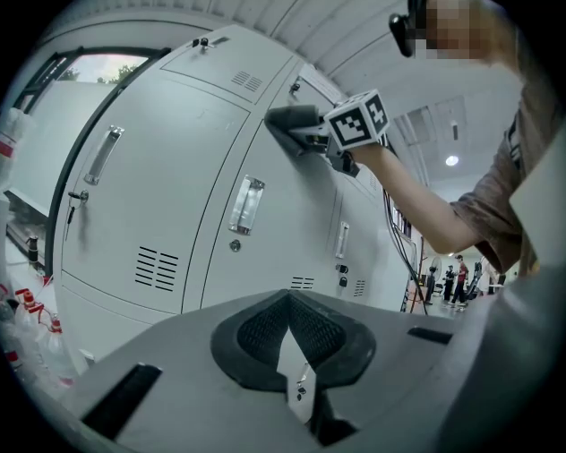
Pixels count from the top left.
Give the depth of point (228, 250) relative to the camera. 22.4 cm.
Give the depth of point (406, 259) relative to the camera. 67.3 cm.
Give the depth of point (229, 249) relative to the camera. 22.5 cm.
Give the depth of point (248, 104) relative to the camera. 23.8 cm.
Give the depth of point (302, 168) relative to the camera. 30.8 cm.
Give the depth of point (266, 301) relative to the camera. 8.9 cm.
